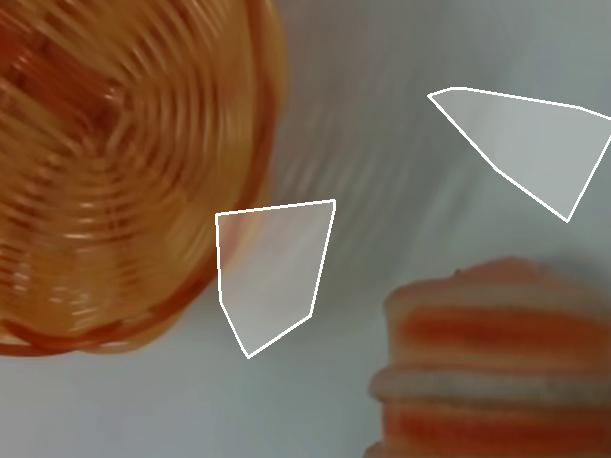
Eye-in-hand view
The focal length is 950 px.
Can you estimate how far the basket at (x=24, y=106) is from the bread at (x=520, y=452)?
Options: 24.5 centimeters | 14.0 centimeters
14.0 centimeters

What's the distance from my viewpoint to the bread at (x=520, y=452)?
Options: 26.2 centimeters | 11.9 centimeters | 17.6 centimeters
17.6 centimeters

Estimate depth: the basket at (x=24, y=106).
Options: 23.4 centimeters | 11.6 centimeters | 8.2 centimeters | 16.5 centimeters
23.4 centimeters

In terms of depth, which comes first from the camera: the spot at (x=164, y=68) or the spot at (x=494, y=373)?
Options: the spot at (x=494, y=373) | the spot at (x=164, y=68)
the spot at (x=494, y=373)

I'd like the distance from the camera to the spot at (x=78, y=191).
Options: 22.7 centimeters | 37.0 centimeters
22.7 centimeters

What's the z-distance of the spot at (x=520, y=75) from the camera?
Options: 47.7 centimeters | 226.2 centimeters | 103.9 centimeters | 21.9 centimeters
21.9 centimeters

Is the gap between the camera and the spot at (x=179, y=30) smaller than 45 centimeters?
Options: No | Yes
Yes

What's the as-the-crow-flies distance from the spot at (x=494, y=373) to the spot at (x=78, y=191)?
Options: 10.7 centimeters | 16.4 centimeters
10.7 centimeters

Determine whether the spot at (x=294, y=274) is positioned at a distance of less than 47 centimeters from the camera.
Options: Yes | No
Yes

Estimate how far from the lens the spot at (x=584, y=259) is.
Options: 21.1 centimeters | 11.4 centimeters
21.1 centimeters

